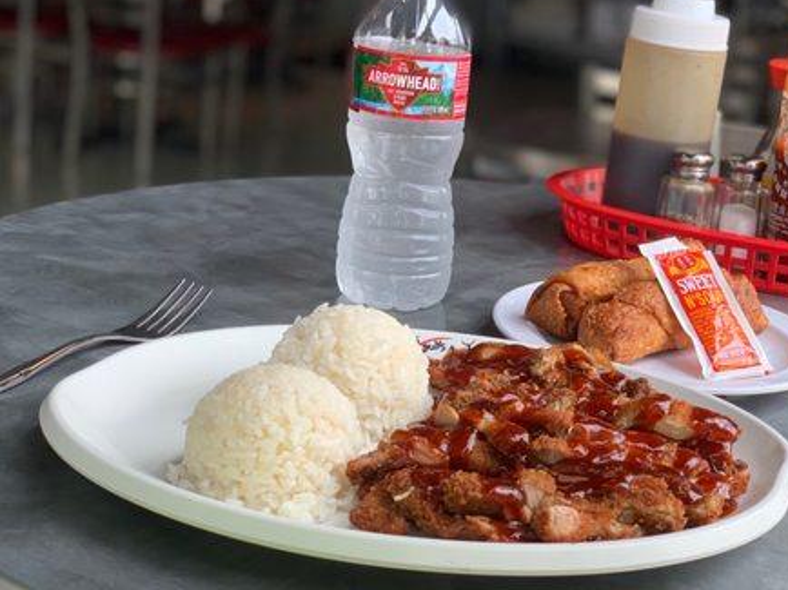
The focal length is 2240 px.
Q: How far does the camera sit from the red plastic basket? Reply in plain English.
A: The depth at the red plastic basket is 1.32 m.
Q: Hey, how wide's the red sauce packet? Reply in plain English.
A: The real width of the red sauce packet is roughly 0.03 m.
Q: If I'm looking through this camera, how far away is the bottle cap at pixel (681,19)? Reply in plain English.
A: The z-distance from the camera to the bottle cap at pixel (681,19) is 1.36 m.
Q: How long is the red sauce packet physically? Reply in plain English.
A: At full length, the red sauce packet measures close to 0.08 m.
